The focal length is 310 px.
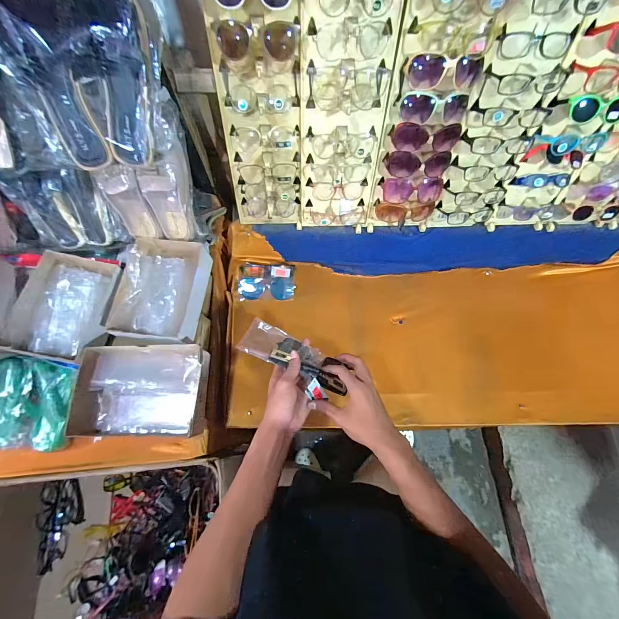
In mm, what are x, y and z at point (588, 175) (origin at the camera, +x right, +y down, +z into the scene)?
(651, -313, 724)

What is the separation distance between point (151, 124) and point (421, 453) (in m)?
1.419

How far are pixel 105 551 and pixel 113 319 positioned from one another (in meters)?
0.621

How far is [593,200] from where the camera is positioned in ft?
2.524

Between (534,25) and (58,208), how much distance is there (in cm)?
98.3

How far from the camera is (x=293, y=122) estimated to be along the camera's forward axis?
2.081 ft

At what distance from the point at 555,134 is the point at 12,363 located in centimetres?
129.2

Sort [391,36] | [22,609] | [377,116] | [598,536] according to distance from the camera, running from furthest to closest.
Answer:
1. [598,536]
2. [22,609]
3. [377,116]
4. [391,36]

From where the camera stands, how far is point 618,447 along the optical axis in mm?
1193

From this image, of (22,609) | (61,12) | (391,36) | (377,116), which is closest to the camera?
(61,12)

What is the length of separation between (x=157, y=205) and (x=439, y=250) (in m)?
0.738

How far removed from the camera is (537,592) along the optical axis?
1.090 m

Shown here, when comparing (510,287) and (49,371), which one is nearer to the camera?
(49,371)

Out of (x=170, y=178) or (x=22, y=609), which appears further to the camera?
(x=22, y=609)

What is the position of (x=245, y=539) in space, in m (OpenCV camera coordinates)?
(-0.077, 0.277, 0.373)

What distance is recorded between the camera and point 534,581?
3.602 ft

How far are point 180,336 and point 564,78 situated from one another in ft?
2.893

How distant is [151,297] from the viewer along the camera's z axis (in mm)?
635

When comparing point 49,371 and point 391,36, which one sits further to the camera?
point 49,371

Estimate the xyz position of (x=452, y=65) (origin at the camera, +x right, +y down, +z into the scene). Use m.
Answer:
(0.247, -0.421, 0.534)

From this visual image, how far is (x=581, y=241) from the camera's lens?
843mm

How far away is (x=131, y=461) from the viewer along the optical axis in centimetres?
68.7

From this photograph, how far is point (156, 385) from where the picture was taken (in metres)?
0.622
